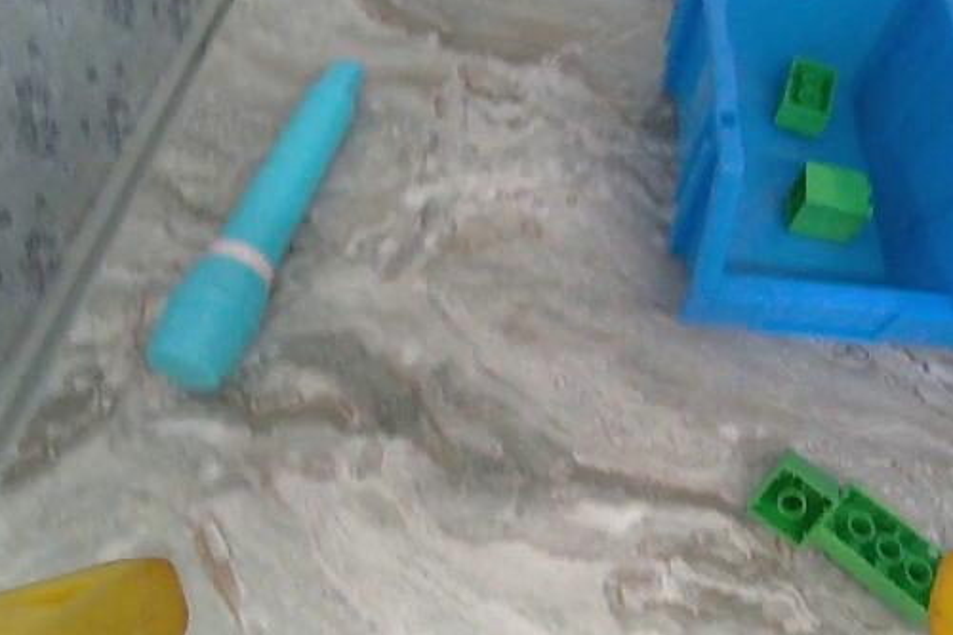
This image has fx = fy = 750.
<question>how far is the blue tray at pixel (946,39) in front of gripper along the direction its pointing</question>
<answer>0.382 m</answer>
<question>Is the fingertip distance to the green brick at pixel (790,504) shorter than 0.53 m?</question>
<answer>yes</answer>
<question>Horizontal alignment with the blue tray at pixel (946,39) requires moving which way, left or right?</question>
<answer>right</answer>
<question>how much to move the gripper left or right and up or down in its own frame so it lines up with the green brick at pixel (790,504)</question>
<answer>right: 0.119 m / down: 0.173 m</answer>
